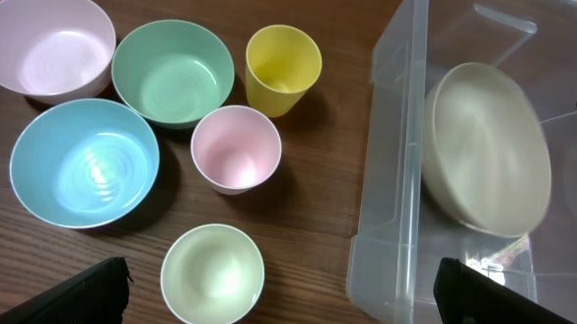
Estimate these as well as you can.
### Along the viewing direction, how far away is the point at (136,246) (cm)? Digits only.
30.8

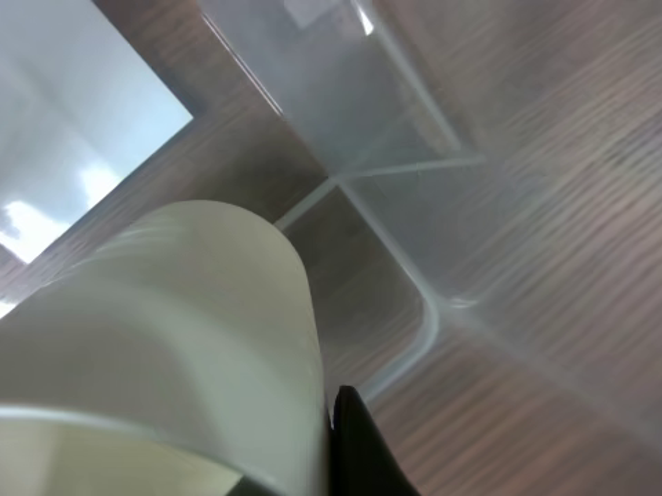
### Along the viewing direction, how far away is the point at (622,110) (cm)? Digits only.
17.2

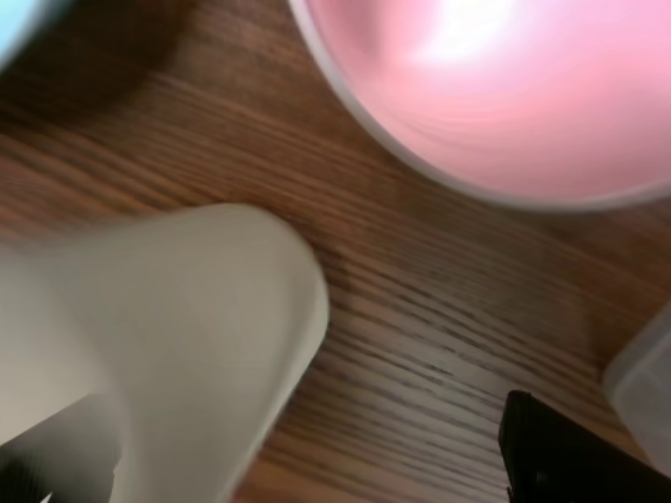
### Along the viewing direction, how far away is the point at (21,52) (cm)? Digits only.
11.8

